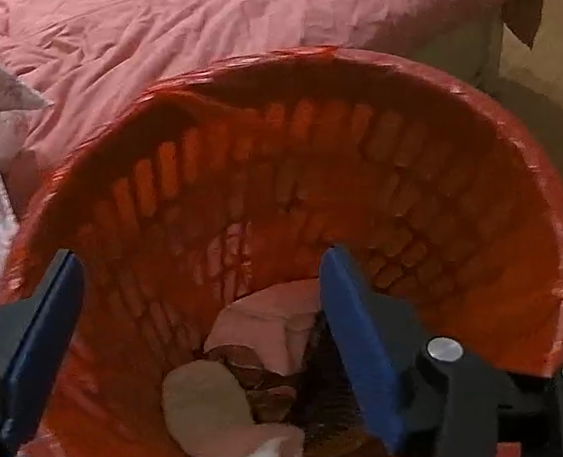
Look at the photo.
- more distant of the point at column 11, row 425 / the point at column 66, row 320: The point at column 66, row 320.
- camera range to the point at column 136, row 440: 24 cm.
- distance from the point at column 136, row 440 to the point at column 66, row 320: 18 cm.
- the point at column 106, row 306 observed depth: 28 cm.
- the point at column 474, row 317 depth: 27 cm.
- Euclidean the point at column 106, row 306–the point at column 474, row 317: 22 cm.
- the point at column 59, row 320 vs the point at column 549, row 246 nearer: The point at column 59, row 320.
